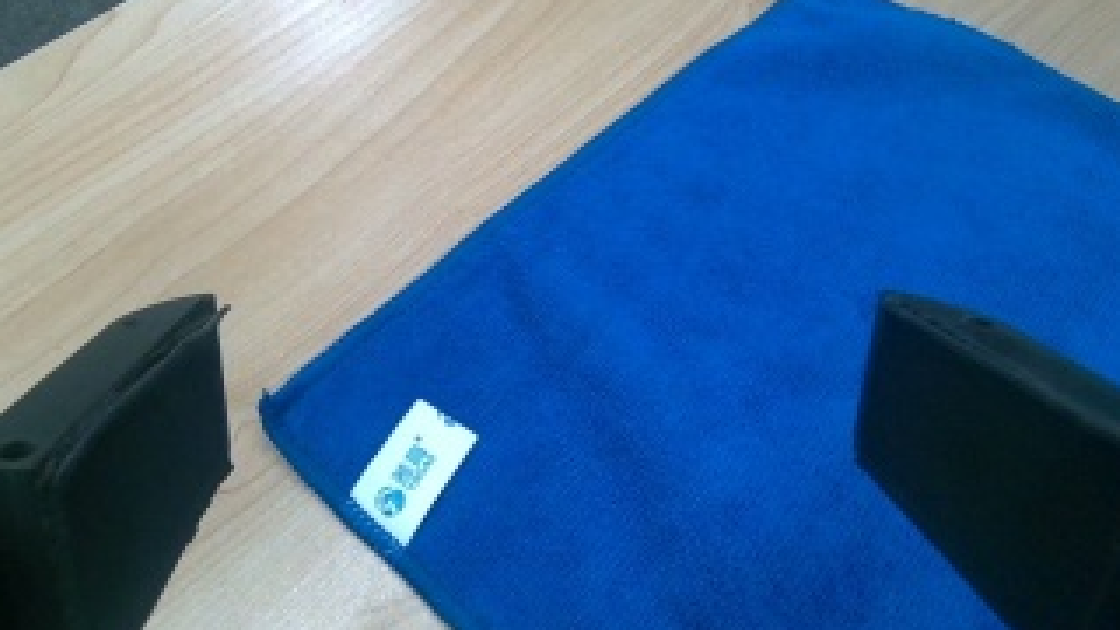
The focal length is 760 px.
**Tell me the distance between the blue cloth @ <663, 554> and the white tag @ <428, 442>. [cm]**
6.8 cm

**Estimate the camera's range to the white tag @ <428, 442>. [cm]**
21.1 cm

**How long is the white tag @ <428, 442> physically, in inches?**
1.3 in

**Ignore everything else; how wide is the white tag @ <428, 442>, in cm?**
2.1 cm

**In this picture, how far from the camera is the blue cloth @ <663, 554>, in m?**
0.197 m

